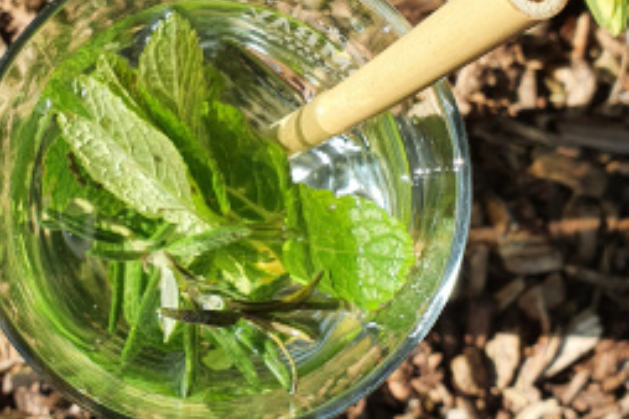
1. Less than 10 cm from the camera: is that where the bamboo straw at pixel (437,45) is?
Nope.
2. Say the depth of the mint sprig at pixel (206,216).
30.4 cm.
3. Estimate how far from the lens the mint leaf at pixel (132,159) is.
30.0 cm.
